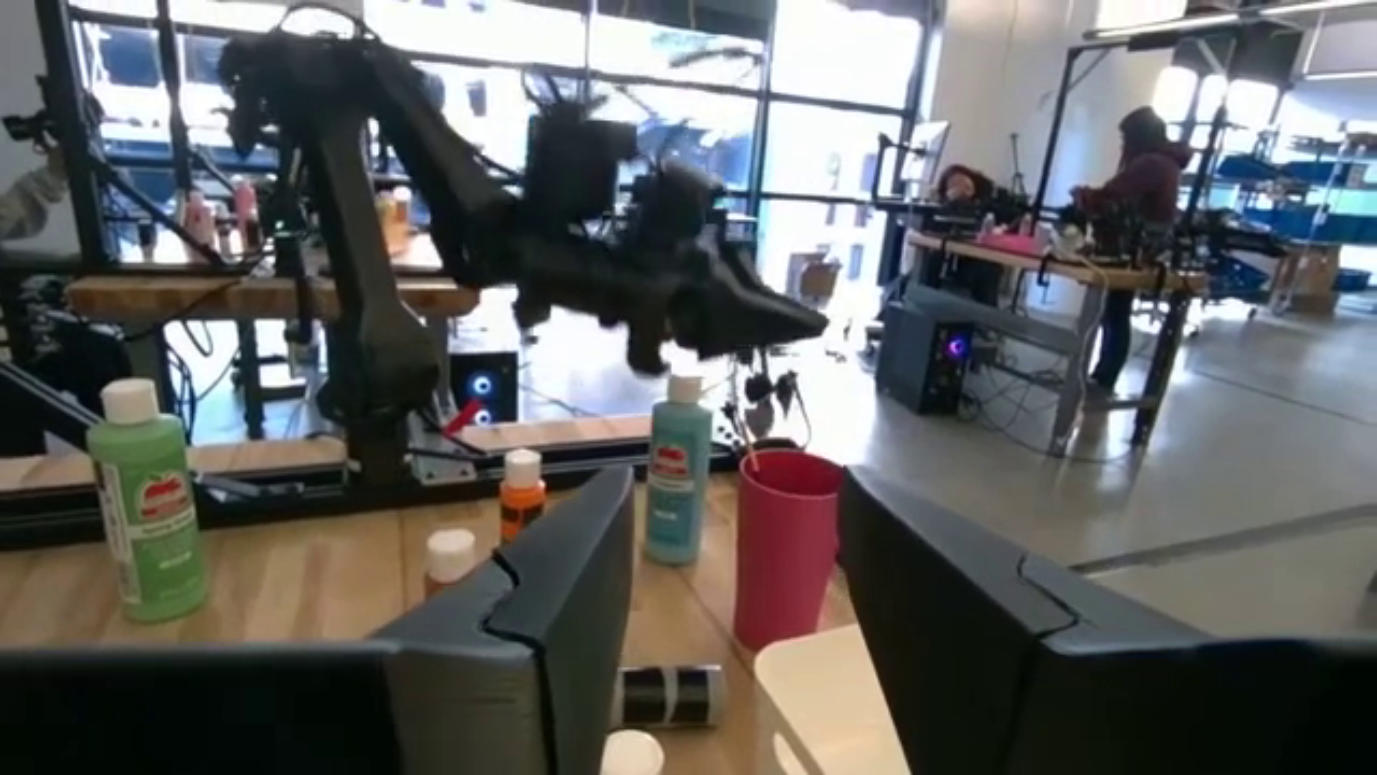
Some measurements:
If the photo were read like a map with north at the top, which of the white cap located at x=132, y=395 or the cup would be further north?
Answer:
the white cap
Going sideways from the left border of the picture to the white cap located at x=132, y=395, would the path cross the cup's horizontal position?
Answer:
no
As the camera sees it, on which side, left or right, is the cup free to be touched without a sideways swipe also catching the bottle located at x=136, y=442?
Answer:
right
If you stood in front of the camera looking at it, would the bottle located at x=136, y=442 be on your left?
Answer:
no
